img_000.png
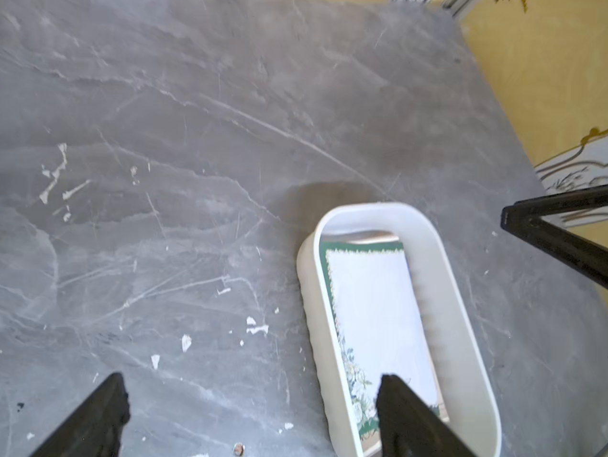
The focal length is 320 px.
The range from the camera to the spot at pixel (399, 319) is 0.410 metres.
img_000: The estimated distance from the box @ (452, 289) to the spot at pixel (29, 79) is 0.494 metres.
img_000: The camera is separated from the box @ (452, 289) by 0.391 metres.
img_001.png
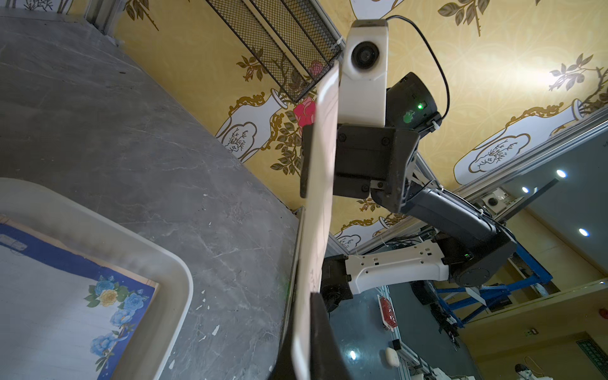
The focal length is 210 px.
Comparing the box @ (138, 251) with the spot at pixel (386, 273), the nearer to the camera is the box @ (138, 251).
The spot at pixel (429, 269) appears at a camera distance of 0.403 metres.
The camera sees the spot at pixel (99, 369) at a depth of 0.229 metres.
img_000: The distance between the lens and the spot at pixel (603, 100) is 0.621 metres.
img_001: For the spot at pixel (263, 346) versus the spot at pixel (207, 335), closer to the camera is the spot at pixel (207, 335).
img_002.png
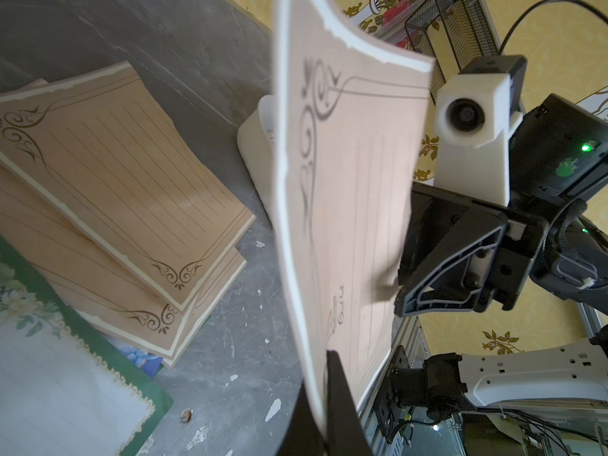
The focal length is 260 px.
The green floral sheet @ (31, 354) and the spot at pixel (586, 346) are 0.593 metres apart.
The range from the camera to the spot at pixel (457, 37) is 0.588 metres.
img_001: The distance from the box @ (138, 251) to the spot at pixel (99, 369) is 0.118 metres.
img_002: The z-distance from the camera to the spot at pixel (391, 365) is 0.544 metres.
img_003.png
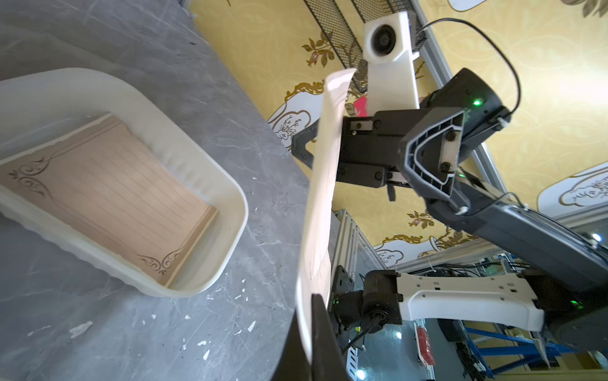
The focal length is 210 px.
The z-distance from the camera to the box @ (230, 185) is 0.321 metres.
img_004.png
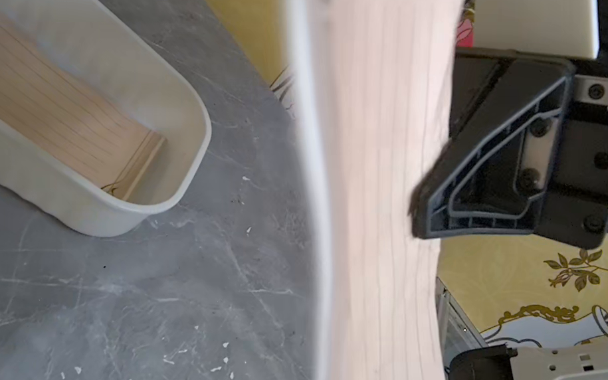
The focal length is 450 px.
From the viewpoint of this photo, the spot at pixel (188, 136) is 0.426 metres away.
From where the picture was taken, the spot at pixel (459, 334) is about 0.714 metres away.
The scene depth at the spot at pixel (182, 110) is 0.433 metres.
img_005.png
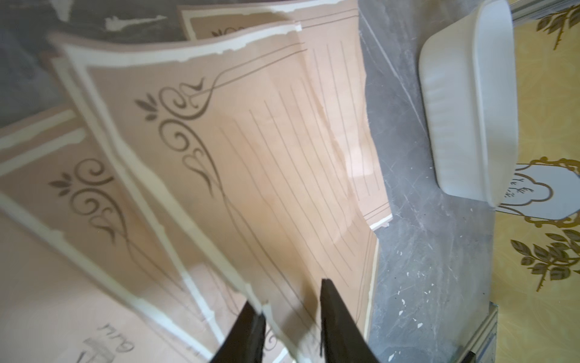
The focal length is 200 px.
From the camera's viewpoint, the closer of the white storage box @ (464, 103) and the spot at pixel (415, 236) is the white storage box @ (464, 103).
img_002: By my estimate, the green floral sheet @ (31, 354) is 0.160 metres from the camera.
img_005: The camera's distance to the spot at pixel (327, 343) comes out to 0.078 metres.
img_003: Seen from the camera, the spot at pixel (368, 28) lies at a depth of 0.147 metres.
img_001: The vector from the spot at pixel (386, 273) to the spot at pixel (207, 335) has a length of 0.334 metres.
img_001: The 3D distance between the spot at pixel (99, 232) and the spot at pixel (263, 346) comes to 0.316 metres.
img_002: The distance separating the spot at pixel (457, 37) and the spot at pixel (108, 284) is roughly 0.806 metres.
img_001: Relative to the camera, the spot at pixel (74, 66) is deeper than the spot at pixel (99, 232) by 0.134 metres.
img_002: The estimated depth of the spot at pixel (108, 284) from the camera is 0.192 metres.
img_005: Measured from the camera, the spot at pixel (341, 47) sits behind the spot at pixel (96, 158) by 0.069 metres.
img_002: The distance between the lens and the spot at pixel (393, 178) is 0.116 metres.
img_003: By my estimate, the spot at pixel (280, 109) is 0.628 metres from the camera.
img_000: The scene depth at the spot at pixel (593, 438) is 0.505 metres.
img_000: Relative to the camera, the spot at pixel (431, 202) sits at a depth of 0.498 metres.
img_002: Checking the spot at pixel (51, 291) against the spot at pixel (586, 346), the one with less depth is the spot at pixel (51, 291).
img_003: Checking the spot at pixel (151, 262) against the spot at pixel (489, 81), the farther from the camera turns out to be the spot at pixel (489, 81).
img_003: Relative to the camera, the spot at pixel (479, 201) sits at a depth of 0.234 metres.
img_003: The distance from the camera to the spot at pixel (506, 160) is 0.531 metres.
